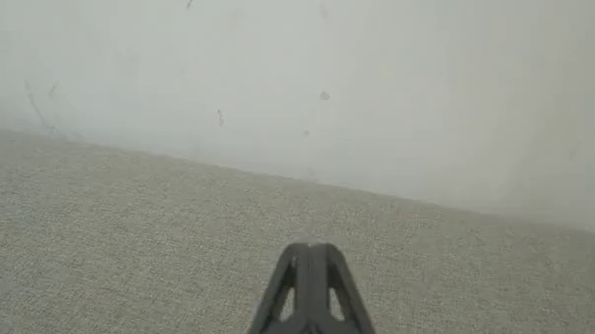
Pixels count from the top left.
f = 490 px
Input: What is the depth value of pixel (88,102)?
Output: 61.7 cm
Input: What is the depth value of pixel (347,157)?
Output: 55.5 cm
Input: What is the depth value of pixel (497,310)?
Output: 31.1 cm
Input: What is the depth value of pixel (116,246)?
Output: 33.6 cm
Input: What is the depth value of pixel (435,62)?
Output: 47.7 cm
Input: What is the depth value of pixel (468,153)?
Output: 51.2 cm
